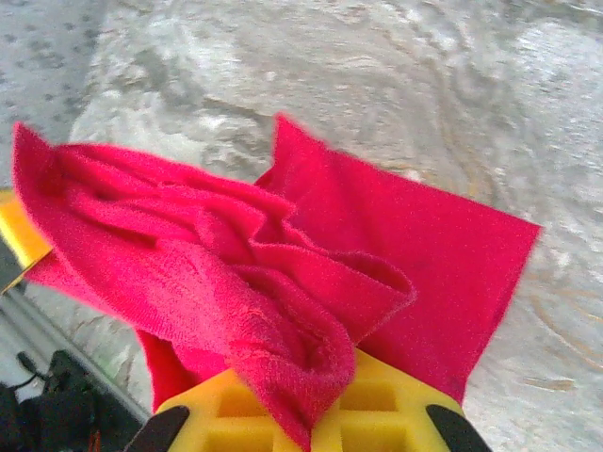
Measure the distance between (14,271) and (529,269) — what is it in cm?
28.4

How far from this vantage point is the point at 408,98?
27.5cm

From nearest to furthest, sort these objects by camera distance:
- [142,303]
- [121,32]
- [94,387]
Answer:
[142,303] → [94,387] → [121,32]

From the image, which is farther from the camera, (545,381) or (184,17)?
(184,17)

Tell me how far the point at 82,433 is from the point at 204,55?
43.5cm

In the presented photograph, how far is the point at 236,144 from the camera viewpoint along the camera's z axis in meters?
0.36

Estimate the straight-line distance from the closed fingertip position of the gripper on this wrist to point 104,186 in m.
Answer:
0.12

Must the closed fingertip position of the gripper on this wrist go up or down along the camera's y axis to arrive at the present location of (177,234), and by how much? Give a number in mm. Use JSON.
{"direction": "up", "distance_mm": 33}

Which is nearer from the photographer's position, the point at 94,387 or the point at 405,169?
the point at 405,169

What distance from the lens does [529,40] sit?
9.32 inches

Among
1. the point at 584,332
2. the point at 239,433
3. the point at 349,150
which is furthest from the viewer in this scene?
the point at 349,150

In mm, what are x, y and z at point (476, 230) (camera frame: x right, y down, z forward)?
(109, 2, 229)

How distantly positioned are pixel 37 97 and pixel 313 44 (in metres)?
0.48

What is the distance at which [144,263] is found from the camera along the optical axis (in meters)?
0.12

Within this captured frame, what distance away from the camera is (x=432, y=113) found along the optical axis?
0.26 metres

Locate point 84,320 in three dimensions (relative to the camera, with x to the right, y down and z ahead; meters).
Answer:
(-0.276, 0.119, 0.461)

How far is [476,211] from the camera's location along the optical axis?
235mm

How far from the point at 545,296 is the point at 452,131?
4.76 inches

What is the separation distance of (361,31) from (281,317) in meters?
0.29

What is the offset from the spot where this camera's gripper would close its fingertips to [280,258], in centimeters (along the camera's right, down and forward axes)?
(-0.7, -2.7, 0.2)

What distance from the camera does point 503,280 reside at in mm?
218

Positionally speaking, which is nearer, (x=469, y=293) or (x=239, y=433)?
(x=239, y=433)

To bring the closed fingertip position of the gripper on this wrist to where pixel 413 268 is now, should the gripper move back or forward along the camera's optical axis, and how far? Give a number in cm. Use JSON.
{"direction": "forward", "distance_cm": 13.5}

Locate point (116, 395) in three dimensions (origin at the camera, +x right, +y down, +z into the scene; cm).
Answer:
(-20.8, 18.8, 40.6)

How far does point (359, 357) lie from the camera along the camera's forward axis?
0.08 m

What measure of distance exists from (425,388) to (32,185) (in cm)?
18.9

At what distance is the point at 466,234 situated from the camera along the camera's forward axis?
0.753 feet
